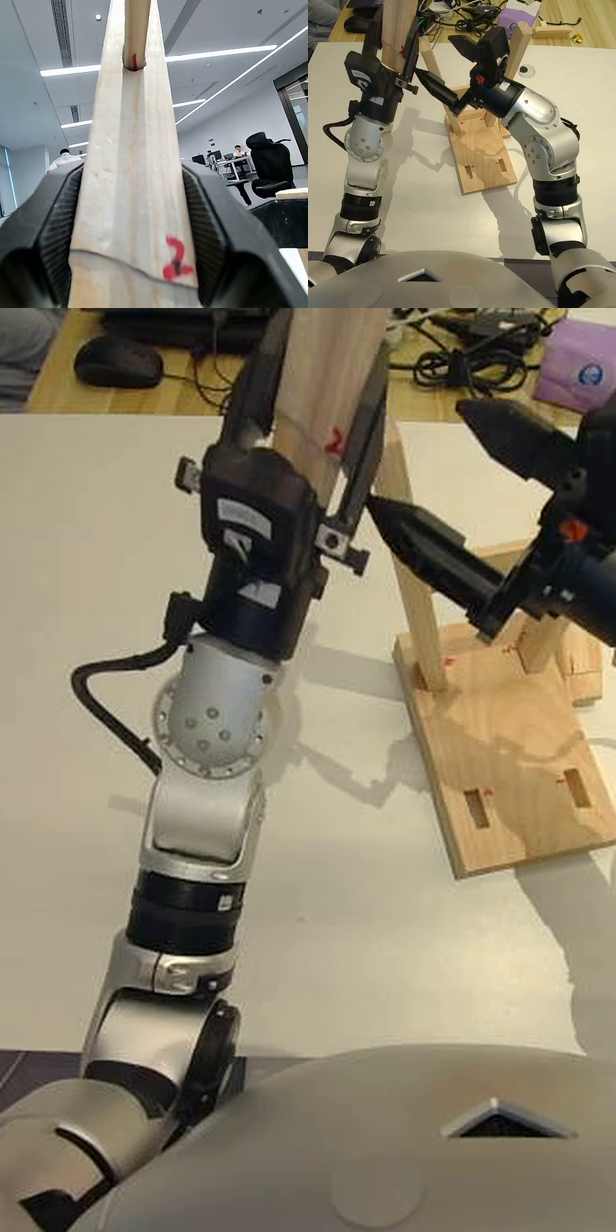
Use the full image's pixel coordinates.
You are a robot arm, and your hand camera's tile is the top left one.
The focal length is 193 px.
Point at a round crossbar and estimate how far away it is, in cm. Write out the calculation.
Pixel: (136, 33)
Edge pixels: (125, 34), (146, 35)
Apparent size = sqrt((146 - 125)^2 + (35 - 34)^2) = 21 px
Actual size: about 1.0 cm
Distance from the camera = focal length * actual size / apparent size = 193 * 1.0 / 21 = 9.2 cm
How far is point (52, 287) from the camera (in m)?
0.06
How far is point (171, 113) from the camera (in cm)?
9.3
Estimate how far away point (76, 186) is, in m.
0.07
